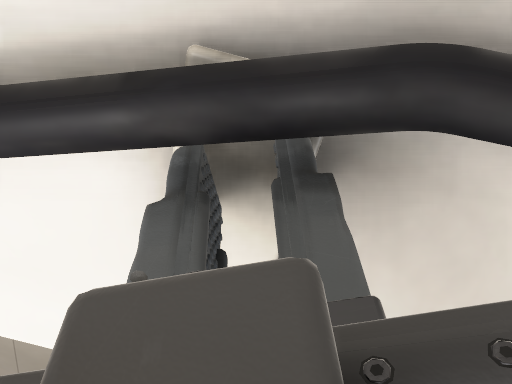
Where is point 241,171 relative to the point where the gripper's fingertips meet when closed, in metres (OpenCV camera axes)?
(-0.002, 0.000, 0.004)

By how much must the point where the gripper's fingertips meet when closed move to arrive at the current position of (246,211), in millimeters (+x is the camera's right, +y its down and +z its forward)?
(0, 14, 15)

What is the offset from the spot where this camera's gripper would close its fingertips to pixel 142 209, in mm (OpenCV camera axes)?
(-42, 14, 28)

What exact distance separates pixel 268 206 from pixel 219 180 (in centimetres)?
2.0

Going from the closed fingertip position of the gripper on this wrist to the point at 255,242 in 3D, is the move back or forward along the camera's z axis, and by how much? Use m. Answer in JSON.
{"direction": "forward", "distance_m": 0.024}

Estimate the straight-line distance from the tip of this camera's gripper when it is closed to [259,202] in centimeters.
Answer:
1.7

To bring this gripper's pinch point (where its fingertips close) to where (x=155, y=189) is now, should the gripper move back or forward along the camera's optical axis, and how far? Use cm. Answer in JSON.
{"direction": "forward", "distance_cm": 2.1}

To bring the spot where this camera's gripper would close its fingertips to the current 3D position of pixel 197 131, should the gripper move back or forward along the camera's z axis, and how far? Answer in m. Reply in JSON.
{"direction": "back", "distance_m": 0.039}

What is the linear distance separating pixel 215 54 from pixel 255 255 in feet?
0.269

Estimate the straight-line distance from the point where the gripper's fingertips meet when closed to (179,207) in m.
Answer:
0.041

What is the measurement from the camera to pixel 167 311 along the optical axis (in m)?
0.053

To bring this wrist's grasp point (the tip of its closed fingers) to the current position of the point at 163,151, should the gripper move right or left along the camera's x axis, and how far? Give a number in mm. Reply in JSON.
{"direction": "left", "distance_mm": 30}

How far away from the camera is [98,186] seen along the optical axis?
0.597 feet

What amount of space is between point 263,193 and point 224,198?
0.048 ft

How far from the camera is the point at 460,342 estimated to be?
6.7 cm

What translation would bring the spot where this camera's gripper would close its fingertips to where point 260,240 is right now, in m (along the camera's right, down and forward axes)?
(0.005, 0.026, 0.023)

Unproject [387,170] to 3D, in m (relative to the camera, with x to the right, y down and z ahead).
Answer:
(0.045, -0.007, 0.161)

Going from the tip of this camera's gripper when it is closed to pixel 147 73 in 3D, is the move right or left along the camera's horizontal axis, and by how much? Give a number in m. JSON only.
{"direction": "left", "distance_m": 0.025}

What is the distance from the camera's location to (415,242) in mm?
178

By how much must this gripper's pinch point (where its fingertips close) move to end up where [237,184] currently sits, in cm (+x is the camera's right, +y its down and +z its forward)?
(-0.3, 0.4, 0.8)
